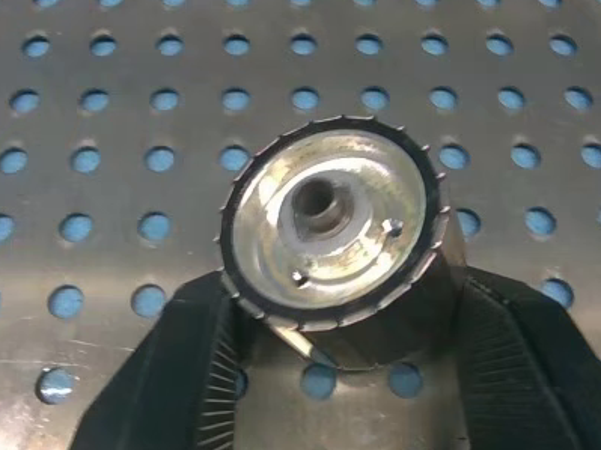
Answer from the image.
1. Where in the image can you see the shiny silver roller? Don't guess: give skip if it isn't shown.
<335, 234>
